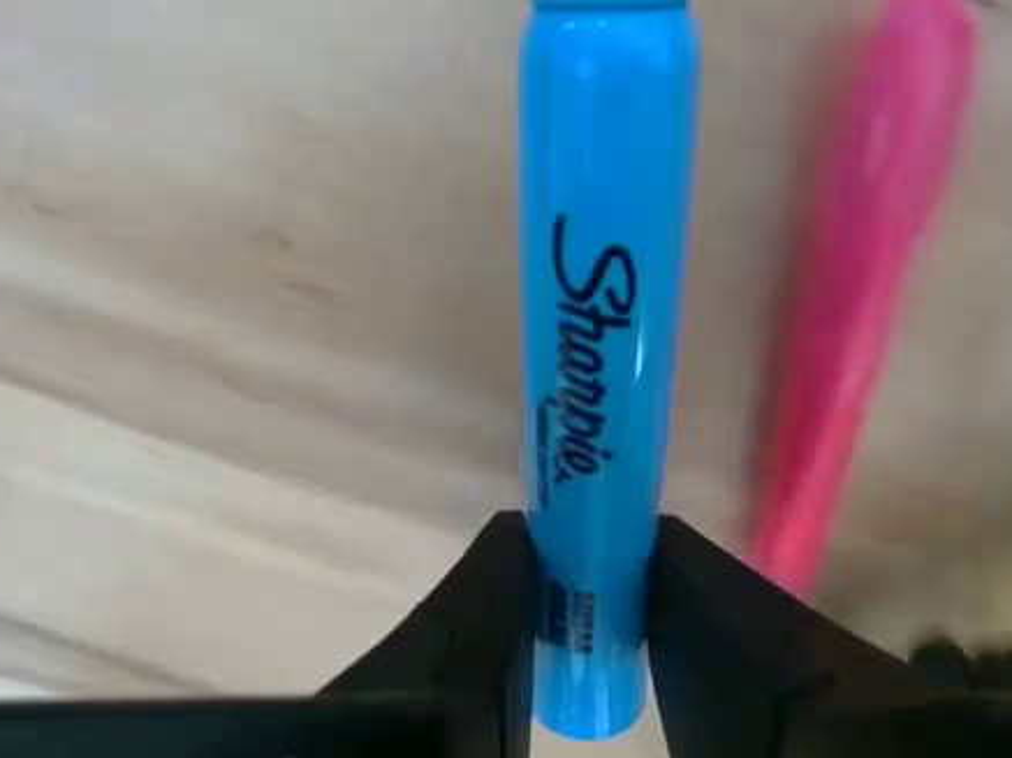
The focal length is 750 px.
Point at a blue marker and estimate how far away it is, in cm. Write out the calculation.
Position in the image: (603, 348)
Edges: (524, 369), (672, 369)
Apparent size = 672 - 524 = 148 px
Actual size ≈ 1.6 cm
Depth = focal length · actual size / apparent size = 750 · 1.6 / 148 = 8.1 cm
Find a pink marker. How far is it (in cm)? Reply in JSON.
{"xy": [855, 302], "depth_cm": 9.8}
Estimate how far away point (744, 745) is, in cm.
6.6
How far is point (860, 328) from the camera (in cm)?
10.0
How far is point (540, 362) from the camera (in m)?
0.08
